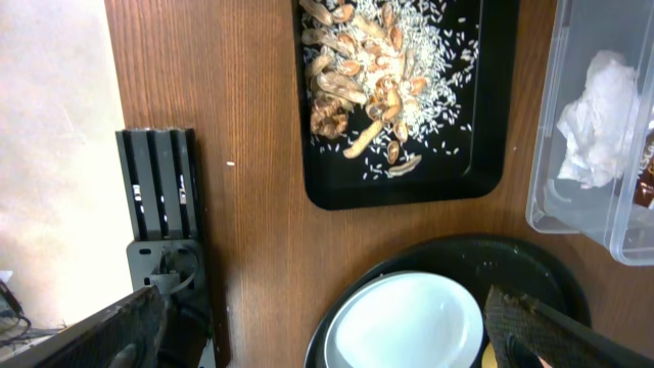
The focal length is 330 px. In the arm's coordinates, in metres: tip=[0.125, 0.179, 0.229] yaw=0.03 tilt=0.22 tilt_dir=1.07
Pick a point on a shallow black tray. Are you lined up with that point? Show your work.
Shallow black tray: pixel (448, 177)
Going straight down, the gripper lands at: (298, 156)
Gap right in the picture ~ 0.155 m
Gap up in the picture ~ -0.024 m
Picture right, in the arm's axes = (cos(yaw), sin(yaw)) = (cos(0.03), sin(0.03)) = (1.000, 0.030)
Picture up, in the arm's axes = (-sin(yaw), cos(yaw)) = (-0.030, 1.000)
Move = gap right * picture right + gap up * picture up = 0.155 * (1.000, 0.030) + (-0.024) * (-0.030, 1.000) = (0.156, -0.019) m
Goal = tip + move = (0.125, 0.179) + (0.156, -0.019) = (0.281, 0.160) m
Distance to move = sqrt(0.156**2 + (-0.019)**2) = 0.157 m
Lined up (within 0.02 m)? 0.157 >= 0.02, so no
